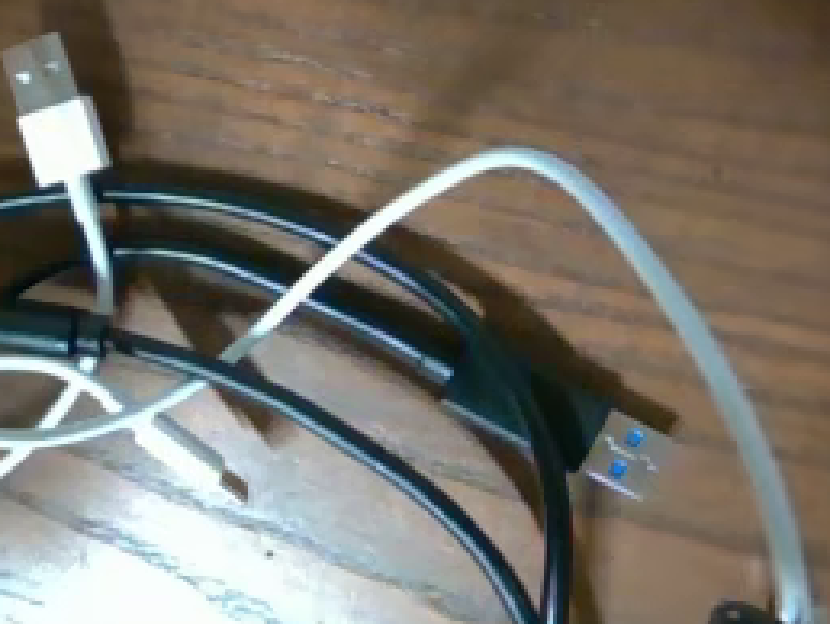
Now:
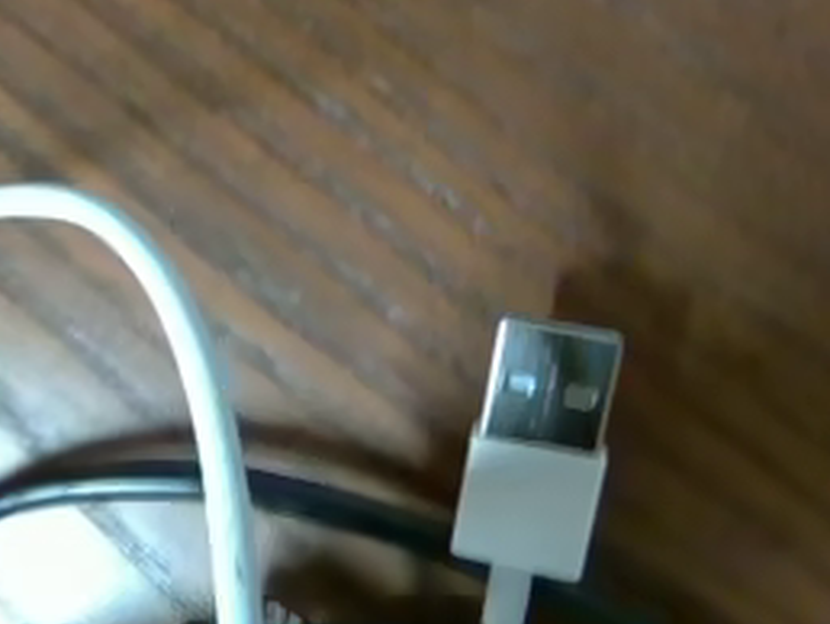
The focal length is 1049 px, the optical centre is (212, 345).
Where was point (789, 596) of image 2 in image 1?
[238, 137]
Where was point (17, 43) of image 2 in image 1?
out of view
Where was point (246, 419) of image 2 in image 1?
out of view
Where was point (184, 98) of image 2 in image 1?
out of view
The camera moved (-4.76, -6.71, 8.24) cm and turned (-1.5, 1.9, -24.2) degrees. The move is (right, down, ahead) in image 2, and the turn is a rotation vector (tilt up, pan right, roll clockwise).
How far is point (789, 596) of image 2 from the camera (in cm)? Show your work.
Match in image 1: (238, 137)
Lens distortion: small
With the camera's turn undone = (238, 137) rotated by (1.5, -1.9, 24.2) degrees = (293, 131)
Shift in x = 293 - 789 = -496 px
Pixels from centre = 293 - 212 = 81 px
Depth = (focal length × move right - pixels from centre × move ahead) / shift = (1049 × (-4.76) - 81 × 8.24) / (-496) = (-4993.24 - 667.44) / (-496) = -5660.68 / (-496) = 11.4 cm
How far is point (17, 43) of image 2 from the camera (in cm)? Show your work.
Match in image 1: out of view, so can't triangulate
Depth by eye ≈ 12.9 cm
